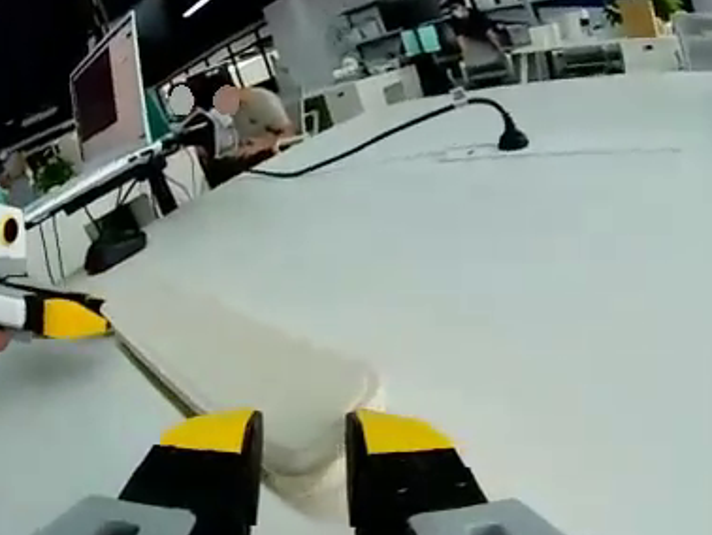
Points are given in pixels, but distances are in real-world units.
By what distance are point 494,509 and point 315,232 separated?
1.060 ft

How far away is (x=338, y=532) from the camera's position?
116mm

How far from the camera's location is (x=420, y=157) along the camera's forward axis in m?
0.501

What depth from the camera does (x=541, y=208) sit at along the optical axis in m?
0.284

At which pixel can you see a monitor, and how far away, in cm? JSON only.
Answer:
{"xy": [108, 93], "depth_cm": 57.9}

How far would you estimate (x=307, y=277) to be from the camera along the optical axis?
0.293m

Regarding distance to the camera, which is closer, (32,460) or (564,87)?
(32,460)

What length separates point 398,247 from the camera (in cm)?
29.5

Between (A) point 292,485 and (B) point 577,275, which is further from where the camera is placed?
(B) point 577,275

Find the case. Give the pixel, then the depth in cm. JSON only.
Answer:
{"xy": [245, 356], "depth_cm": 18.0}

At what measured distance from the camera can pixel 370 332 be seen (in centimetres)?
21.7

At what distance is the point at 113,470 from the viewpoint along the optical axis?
15.4cm

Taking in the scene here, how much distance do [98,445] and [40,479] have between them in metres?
0.046

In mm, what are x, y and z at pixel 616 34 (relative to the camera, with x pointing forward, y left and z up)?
(1940, -1864, 1502)

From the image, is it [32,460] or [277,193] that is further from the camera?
[277,193]

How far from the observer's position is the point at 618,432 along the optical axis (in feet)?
0.377

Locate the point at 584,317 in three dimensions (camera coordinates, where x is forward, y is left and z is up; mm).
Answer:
(173, -114, -27)

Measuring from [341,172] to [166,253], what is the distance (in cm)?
25.8

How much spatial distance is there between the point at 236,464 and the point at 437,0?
165.62 inches
